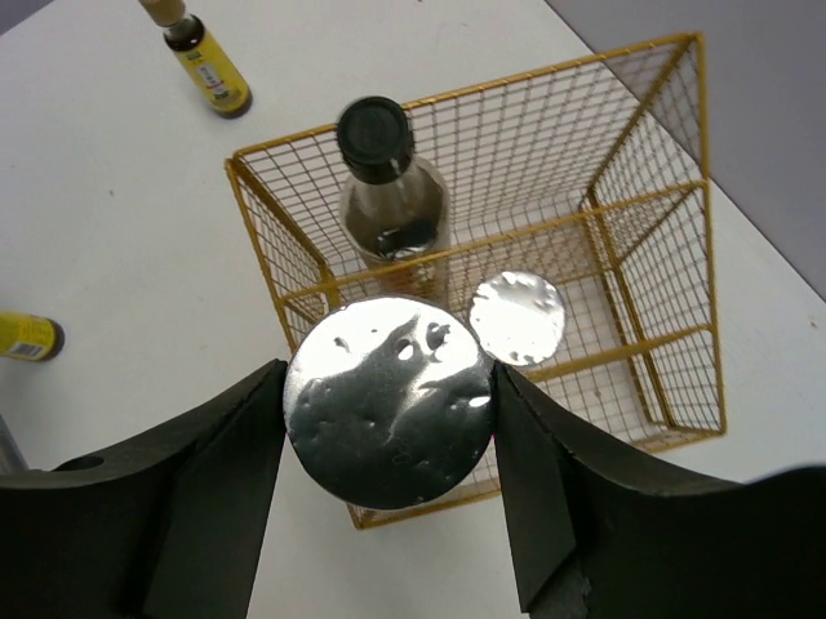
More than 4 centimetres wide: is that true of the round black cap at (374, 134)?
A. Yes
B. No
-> B
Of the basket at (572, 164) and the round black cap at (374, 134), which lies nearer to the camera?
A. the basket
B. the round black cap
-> B
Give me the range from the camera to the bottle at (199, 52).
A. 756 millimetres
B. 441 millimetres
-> B
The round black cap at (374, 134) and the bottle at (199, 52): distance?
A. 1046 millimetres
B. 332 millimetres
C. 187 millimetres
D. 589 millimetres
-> B
